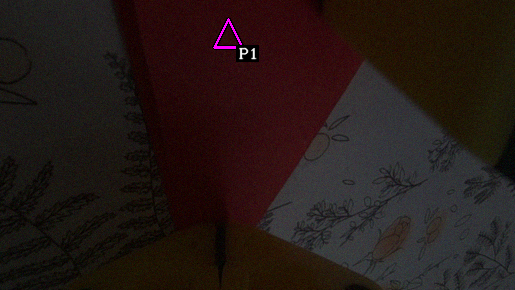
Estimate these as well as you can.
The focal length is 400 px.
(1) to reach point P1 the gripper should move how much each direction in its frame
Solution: 1 millimetre right, 50 millimetres up, 2 millimetres forward
